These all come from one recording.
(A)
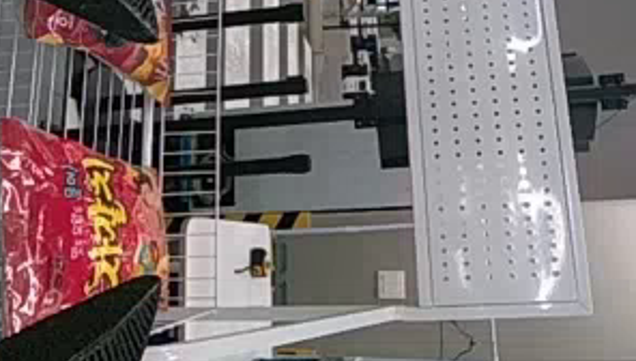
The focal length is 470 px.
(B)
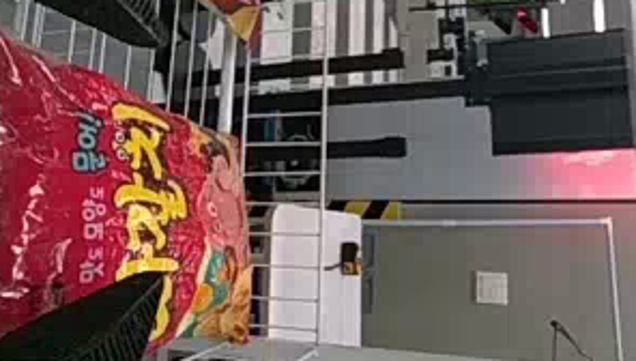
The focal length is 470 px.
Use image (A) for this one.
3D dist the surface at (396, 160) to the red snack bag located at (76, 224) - 1274 mm
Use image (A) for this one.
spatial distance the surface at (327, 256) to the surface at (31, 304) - 1884 mm
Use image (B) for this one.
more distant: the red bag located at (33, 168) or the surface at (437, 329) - the surface at (437, 329)
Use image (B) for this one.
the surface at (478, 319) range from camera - 1866 mm
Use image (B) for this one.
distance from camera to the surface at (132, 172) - 249 mm
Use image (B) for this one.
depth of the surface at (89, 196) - 225 mm
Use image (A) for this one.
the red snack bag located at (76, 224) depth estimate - 410 mm
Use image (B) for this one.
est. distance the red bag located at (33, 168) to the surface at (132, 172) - 48 mm
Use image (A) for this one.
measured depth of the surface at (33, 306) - 377 mm
